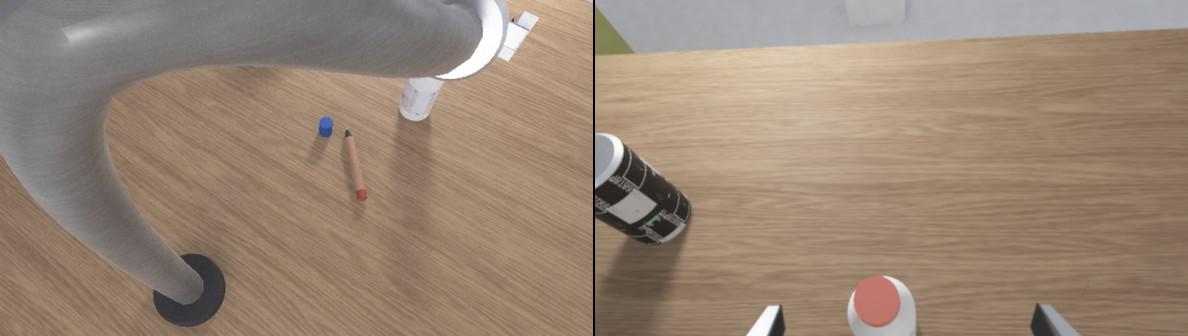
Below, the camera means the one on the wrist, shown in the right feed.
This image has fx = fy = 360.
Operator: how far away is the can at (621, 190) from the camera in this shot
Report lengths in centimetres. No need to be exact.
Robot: About 32 centimetres.
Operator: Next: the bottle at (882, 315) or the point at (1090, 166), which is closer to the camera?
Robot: The closer one is the bottle at (882, 315).
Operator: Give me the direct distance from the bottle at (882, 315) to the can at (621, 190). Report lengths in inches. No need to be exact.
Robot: Roughly 10 inches in a straight line.
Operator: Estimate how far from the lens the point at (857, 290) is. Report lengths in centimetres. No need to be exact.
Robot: Depth: 24 centimetres.
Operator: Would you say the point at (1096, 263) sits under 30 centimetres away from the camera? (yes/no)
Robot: No.
